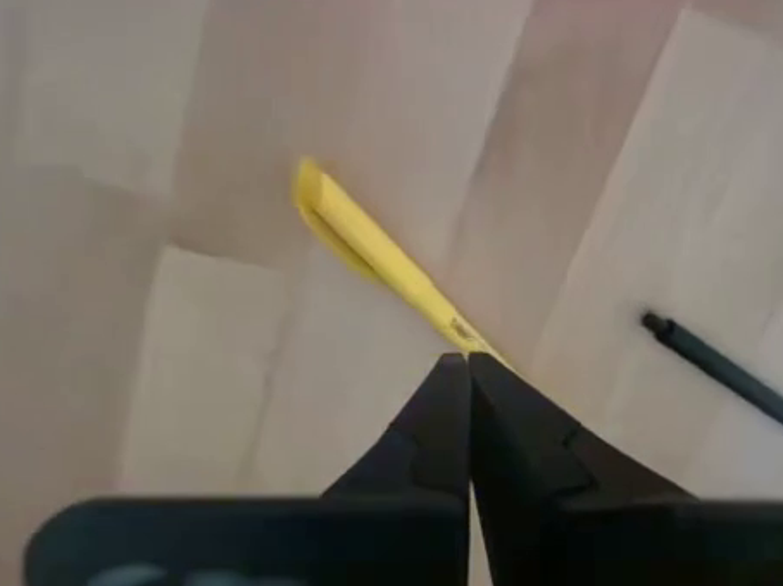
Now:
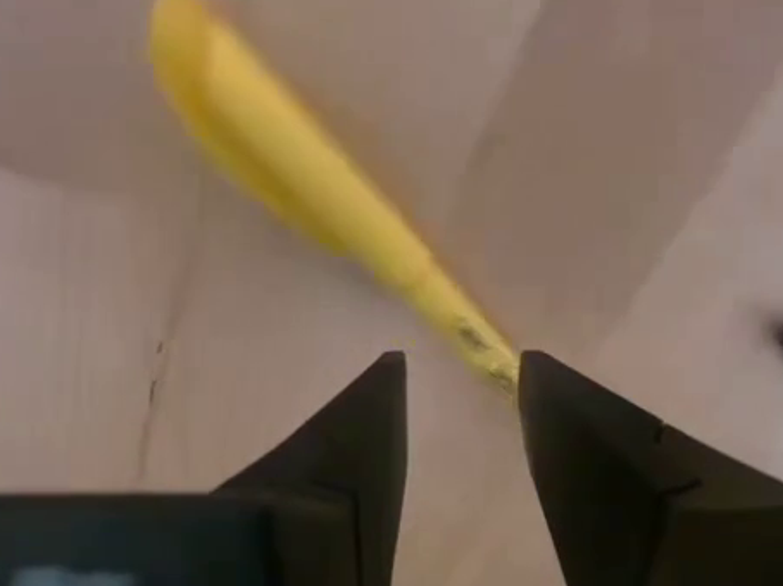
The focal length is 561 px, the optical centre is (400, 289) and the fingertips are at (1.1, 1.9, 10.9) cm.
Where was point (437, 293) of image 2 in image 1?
[440, 306]
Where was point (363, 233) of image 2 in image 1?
[397, 272]
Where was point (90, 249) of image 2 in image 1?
[242, 293]
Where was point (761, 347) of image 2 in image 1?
[634, 328]
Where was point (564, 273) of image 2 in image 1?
[511, 289]
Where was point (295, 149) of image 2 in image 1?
[362, 233]
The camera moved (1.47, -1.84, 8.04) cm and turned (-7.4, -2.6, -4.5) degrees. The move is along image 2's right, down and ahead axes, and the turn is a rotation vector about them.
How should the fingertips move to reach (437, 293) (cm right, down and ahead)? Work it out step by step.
Same point in image 1: (440, 306)
Lens distortion: small
With the camera's turn undone = (440, 306) rotated by (7.4, 2.6, 4.5) degrees = (467, 237)
Shift in y = 237 - 293 = -56 px
Pixels from centre = 237 - 289 = -52 px
Depth = (focal length * move down - pixels from centre * move ahead) / shift = (561 * (-1.84) - (-52) * 8.04) / (-56) = (-1032.24 - (-418.08)) / (-56) = -614.16 / (-56) = 11.0 cm
Right of the camera = (x - centre x) * depth / focal length = (437 - 400) * 11.0 / 561 = 0.7 cm
Down from the camera = (y - centre y) * depth / focal length = (293 - 289) * 11.0 / 561 = 0.1 cm
From the fingertips = (right, down, depth) - fingertips = (0.7, 0.1, 11.0) - (1.1, 1.9, 10.9) = (-0.4, -1.8, 0.1) cm
If I closed now, would that point be between the fingertips? maybe
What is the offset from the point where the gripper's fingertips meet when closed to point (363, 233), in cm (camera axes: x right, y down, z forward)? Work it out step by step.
Same point in image 1: (397, 272)
Lens distortion: small
With the camera's turn undone = (397, 272) rotated by (7.4, 2.6, 4.5) degrees = (427, 200)
Shift in x = 427 - 363 = 64 px
Pixels from centre = 427 - 400 = 27 px
Depth = (focal length * move right - pixels from centre * move ahead) / shift = (561 * 1.47 - 27 * 8.04) / 64 = (824.67 - 217.08) / 64 = 607.59 / 64 = 9.5 cm
Right of the camera = (x - centre x) * depth / focal length = (363 - 400) * 9.5 / 561 = -0.6 cm
Down from the camera = (y - centre y) * depth / focal length = (233 - 289) * 9.5 / 561 = -0.9 cm
From the fingertips = (right, down, depth) - fingertips = (-0.6, -0.9, 9.5) - (1.1, 1.9, 10.9) = (-1.7, -2.8, -1.4) cm
If I closed now, would that point be between the fingertips? no
